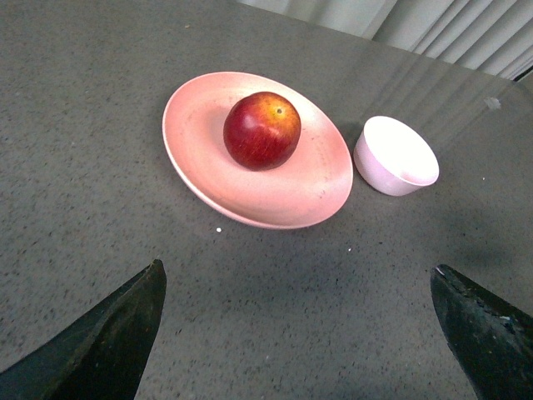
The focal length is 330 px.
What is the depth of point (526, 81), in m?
0.965
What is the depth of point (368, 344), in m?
0.303
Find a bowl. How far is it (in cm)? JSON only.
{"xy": [395, 160], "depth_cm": 48.0}
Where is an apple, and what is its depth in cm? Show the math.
Pixel: (261, 124)
Edge pixels: (244, 165), (280, 95)
Size in the image = √((280 - 244)² + (165 - 95)²) = 79 px
Real size ≈ 8.0 cm
Depth = focal length × real size / size in the image = 330 × 8.0 / 79 = 33.4 cm
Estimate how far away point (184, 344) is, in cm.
24.6
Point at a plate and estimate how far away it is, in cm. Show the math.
Pixel: (295, 195)
Edge pixels: (167, 106), (348, 196)
Size in the image = √((348 - 167)² + (196 - 106)²) = 202 px
Real size ≈ 21.5 cm
Depth = focal length × real size / size in the image = 330 × 21.5 / 202 = 35.1 cm
